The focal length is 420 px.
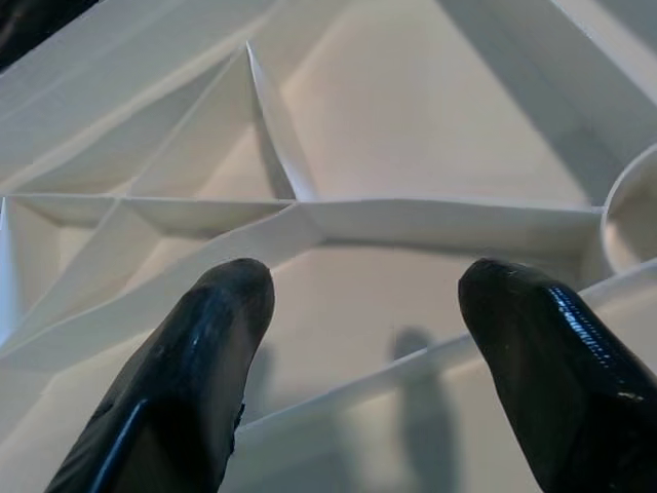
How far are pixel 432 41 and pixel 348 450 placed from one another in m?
0.179

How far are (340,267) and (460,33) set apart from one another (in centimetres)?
12.4

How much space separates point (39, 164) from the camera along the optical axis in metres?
0.230

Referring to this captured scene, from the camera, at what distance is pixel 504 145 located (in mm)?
161

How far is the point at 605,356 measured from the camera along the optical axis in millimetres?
60

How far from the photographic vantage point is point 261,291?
93 mm

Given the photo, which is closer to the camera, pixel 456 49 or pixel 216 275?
pixel 216 275

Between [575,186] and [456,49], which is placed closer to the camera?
[575,186]

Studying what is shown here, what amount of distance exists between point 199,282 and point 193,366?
0.025 meters

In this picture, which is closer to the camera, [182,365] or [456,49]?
[182,365]

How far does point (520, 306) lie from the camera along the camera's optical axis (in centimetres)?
7.4

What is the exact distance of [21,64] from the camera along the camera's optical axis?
8.70 inches

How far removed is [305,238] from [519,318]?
107mm

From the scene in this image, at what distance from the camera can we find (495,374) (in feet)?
0.288

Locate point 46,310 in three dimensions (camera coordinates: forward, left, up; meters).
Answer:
(0.191, 0.133, -0.030)

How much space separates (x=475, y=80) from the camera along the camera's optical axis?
179 mm

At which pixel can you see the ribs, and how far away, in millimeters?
(309,205), 159 millimeters

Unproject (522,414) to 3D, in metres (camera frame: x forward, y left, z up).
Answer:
(0.075, -0.034, -0.030)
